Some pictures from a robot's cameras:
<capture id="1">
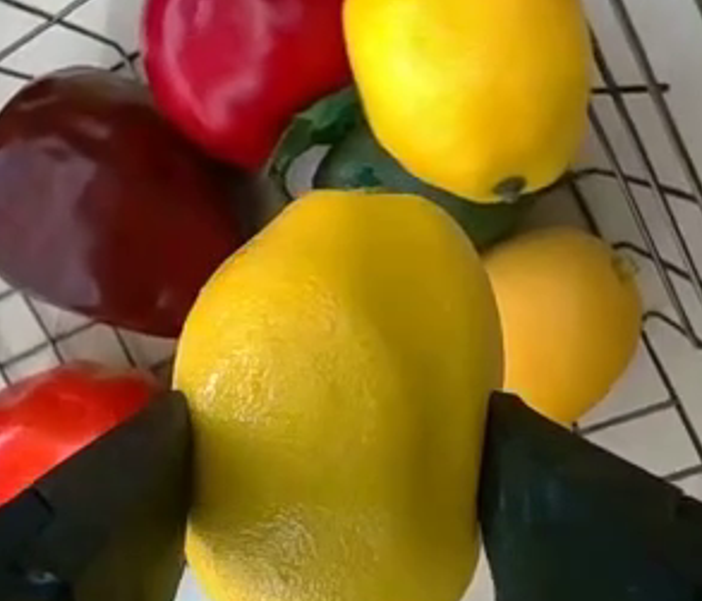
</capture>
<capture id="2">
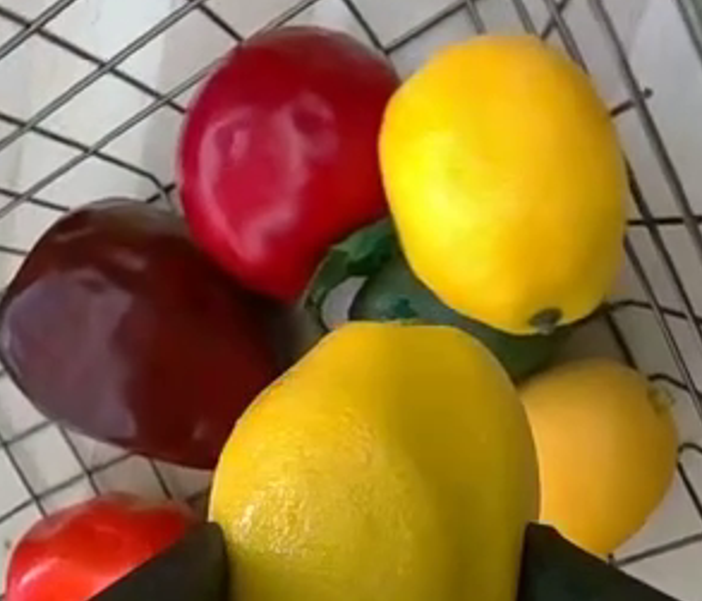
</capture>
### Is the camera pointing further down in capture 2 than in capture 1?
No

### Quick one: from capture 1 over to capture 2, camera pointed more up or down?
Up

